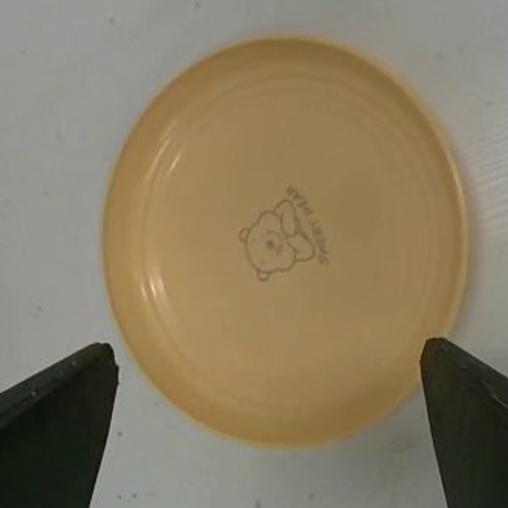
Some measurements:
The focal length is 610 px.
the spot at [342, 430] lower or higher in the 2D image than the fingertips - lower
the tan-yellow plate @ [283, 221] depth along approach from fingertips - 13.0 cm
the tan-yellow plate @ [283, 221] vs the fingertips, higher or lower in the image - higher
